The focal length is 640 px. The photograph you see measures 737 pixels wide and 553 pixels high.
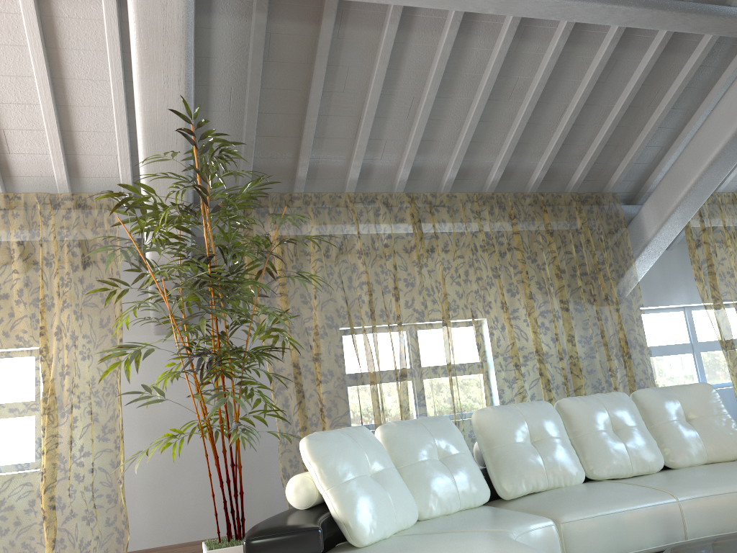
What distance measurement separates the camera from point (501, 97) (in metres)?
4.90

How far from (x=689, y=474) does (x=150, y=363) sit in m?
3.98

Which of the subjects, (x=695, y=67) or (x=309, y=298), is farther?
(x=309, y=298)

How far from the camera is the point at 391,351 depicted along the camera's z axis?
10539mm

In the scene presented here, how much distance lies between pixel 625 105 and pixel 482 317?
541 cm

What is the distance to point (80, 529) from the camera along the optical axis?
999 cm

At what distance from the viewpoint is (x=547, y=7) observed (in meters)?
4.07

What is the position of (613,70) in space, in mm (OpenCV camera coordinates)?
(1898, -1597, 4944)

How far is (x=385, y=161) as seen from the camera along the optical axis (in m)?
5.15

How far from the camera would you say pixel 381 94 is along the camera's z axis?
4.63m

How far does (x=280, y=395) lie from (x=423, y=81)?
6.74 metres

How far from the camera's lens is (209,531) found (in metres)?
5.06

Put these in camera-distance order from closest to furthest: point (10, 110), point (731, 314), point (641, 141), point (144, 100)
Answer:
1. point (144, 100)
2. point (10, 110)
3. point (641, 141)
4. point (731, 314)

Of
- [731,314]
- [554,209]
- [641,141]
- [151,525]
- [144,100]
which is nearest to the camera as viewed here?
[144,100]

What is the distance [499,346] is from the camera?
10.3 metres

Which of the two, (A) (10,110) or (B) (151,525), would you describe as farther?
(B) (151,525)

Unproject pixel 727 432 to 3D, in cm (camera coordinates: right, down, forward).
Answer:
(184, 80, 327)

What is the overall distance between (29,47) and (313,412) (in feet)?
25.2

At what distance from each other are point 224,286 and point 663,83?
13.0 feet

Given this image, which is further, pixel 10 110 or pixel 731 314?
pixel 731 314

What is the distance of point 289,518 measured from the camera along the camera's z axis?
2154 mm

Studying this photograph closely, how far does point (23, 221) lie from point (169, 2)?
371 inches

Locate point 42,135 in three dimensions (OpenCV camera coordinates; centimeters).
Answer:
(-218, -94, 426)
